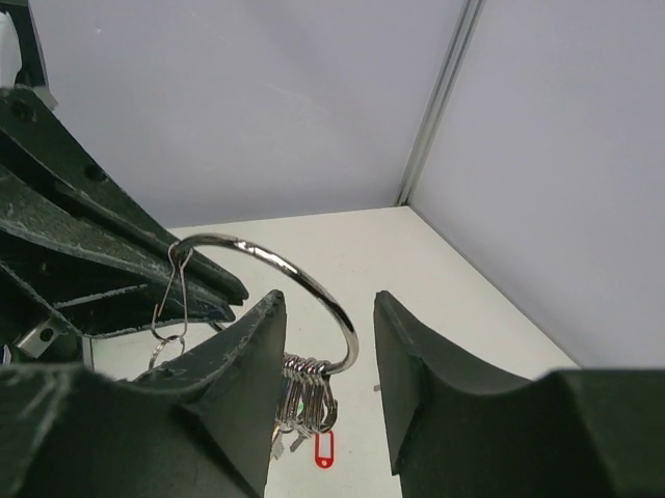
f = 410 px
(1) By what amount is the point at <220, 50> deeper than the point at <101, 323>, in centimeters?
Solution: 46.4
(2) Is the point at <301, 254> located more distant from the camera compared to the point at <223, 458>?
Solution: yep
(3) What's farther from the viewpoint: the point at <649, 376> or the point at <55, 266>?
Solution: point at <55, 266>
